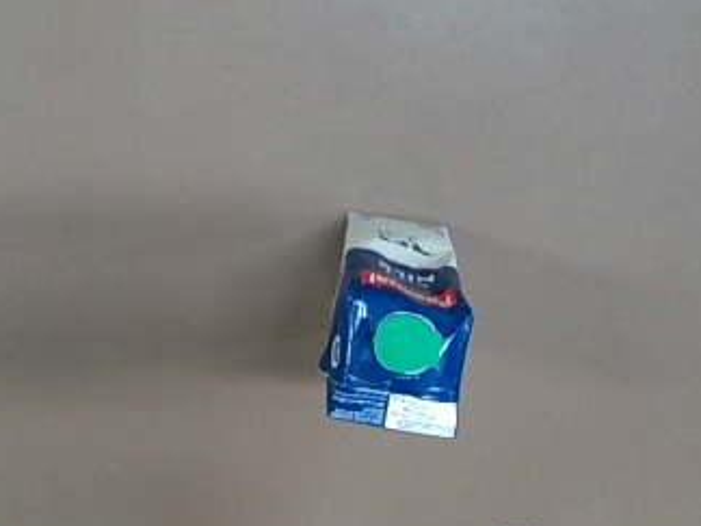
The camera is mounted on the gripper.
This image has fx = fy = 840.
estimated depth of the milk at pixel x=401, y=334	17.3 in
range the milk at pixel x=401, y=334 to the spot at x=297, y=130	9.0 in
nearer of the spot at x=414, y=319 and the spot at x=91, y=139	the spot at x=414, y=319
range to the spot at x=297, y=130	24.2 in
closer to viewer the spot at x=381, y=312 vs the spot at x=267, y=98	the spot at x=381, y=312
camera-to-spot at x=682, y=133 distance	24.4 in
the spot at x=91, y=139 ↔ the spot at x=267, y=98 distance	5.3 in
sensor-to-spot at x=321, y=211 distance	24.7 in
